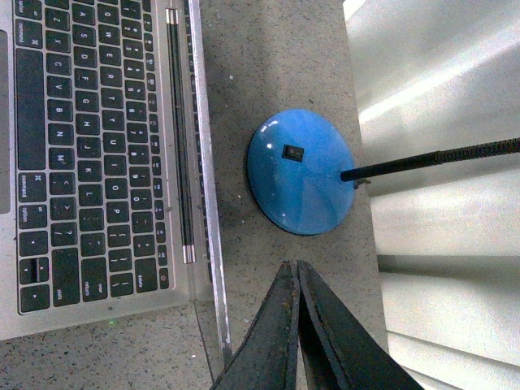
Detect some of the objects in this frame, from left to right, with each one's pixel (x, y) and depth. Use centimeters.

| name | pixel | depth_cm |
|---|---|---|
| silver laptop | [108, 199] | 25.6 |
| blue round object | [296, 158] | 31.9 |
| black rod | [428, 162] | 26.4 |

